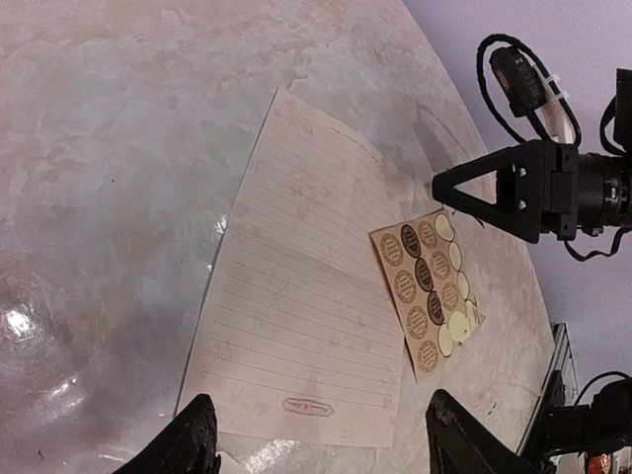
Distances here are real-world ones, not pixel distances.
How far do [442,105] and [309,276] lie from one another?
1.014 feet

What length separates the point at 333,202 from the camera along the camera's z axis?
8.89 inches

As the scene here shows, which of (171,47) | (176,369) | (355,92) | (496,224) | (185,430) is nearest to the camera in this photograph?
(185,430)

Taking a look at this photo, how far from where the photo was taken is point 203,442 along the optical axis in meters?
0.08

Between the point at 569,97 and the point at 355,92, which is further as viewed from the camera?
the point at 569,97

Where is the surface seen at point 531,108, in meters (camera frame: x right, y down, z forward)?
(0.156, -0.094, 0.209)

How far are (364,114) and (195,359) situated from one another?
0.746ft

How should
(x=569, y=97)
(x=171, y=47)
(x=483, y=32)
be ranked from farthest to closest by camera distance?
(x=483, y=32)
(x=569, y=97)
(x=171, y=47)

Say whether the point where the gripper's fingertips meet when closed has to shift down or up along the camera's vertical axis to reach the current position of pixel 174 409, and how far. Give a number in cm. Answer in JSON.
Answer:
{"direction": "down", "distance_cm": 2.5}

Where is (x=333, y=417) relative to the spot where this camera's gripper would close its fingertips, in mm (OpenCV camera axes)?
(8, 52, 87)

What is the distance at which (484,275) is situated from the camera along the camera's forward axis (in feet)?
1.09

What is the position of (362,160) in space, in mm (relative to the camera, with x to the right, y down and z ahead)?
(34, -58, 258)

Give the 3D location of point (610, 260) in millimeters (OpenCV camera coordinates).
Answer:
(468, 36, 418)

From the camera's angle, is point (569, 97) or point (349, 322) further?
point (569, 97)

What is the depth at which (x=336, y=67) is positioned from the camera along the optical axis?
274 mm

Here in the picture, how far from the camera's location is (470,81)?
1.580 feet

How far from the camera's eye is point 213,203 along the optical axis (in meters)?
0.17

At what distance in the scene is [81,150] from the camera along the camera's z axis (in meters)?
0.14

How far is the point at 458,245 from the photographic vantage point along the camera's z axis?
0.31 m

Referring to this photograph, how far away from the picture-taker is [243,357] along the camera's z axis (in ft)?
0.53

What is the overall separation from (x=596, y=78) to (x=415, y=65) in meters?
0.28

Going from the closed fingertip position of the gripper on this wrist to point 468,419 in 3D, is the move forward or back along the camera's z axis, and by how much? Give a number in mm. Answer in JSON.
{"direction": "back", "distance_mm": 21}

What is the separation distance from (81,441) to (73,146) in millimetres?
132

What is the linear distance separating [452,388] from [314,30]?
0.33 meters

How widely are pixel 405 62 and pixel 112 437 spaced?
1.395ft

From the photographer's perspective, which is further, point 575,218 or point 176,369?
point 575,218

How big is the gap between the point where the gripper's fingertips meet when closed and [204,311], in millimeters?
84
